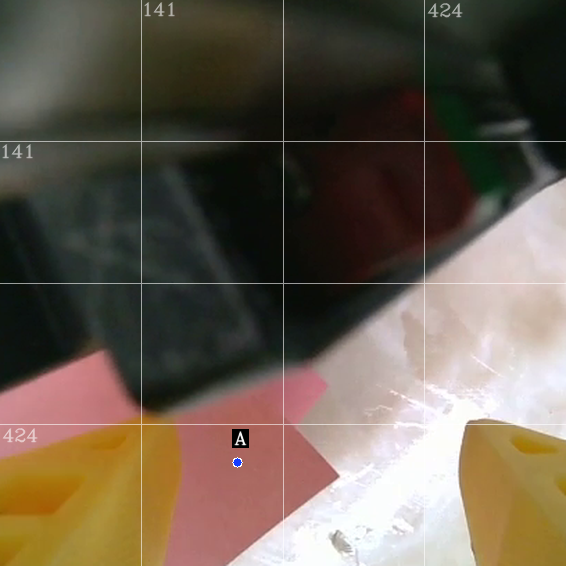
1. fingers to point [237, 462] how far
54 millimeters
